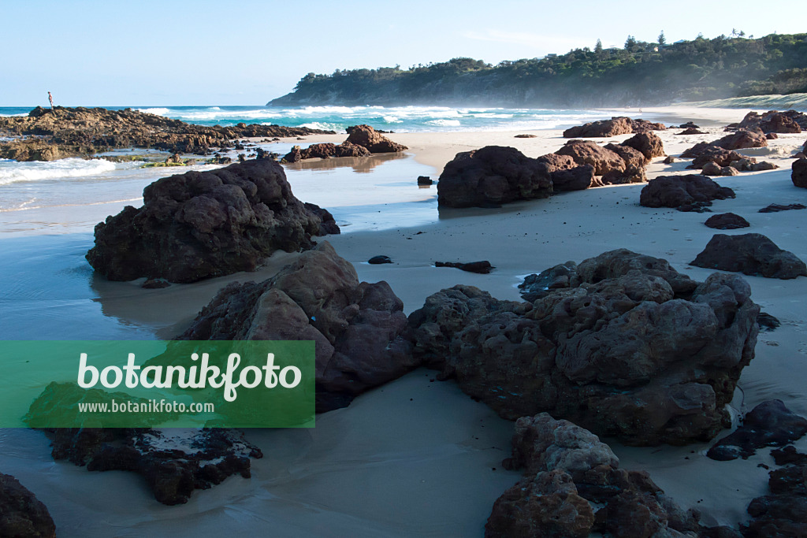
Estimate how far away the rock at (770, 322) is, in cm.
419.1
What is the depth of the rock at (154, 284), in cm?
617.2
